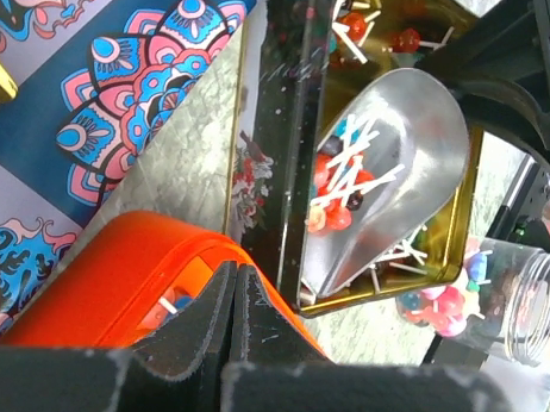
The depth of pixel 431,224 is 33.0 centimetres.
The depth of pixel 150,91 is 18.5 centimetres.
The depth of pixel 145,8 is 18.6 centimetres.
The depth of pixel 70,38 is 17.1 centimetres.
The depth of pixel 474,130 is 31.9 centimetres.
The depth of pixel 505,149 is 48.6 centimetres.
